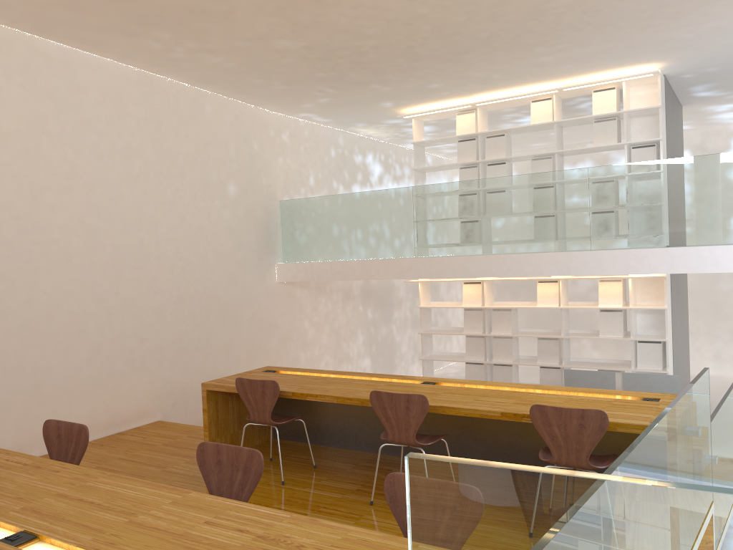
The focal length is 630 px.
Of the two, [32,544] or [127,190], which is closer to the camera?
[32,544]

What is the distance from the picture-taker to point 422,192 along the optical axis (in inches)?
265

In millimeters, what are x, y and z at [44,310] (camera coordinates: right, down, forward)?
(-2628, 289, 5185)

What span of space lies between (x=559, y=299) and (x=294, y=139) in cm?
379

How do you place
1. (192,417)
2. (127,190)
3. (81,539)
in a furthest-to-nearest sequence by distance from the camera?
(192,417) > (127,190) > (81,539)

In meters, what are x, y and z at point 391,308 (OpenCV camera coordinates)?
(0.39, 0.53, 10.06)

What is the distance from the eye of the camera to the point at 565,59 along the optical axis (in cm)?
607

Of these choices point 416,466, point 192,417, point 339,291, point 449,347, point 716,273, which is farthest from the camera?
point 449,347

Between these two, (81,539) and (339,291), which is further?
(339,291)

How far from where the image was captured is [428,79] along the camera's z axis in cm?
658

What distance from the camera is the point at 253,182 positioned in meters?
7.37

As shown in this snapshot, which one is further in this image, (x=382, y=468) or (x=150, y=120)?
(x=150, y=120)

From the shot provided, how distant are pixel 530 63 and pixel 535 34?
74 centimetres

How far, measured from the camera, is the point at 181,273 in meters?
6.42

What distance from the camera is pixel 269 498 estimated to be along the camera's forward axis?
13.1ft

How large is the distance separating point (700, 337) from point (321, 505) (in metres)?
8.39

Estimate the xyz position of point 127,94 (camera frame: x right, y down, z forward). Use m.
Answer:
(-2.23, -1.68, 5.91)

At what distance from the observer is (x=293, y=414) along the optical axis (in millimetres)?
5214

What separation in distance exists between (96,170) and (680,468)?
5.03m

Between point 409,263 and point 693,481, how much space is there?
3.92m

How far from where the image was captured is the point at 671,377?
5496mm

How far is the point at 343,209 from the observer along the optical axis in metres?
7.26

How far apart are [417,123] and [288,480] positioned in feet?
17.0
